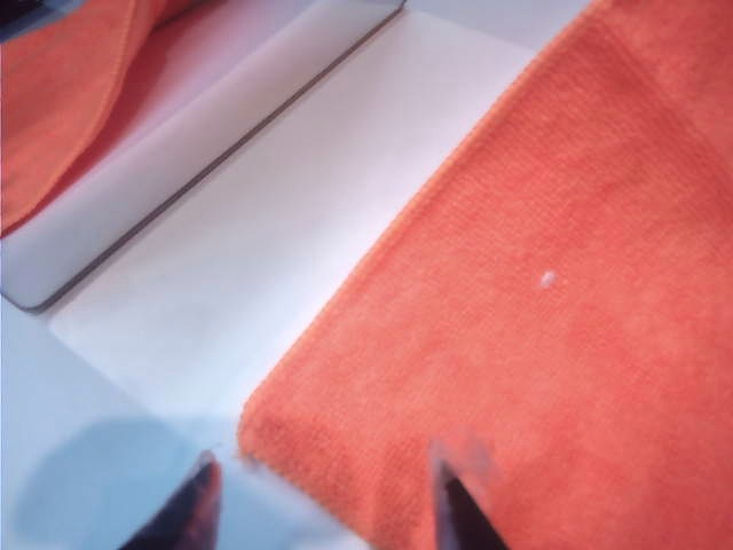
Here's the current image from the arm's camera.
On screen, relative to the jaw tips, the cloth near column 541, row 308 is higher.
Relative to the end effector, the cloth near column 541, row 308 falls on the right.
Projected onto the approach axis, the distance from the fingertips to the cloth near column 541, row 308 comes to 7.4cm.
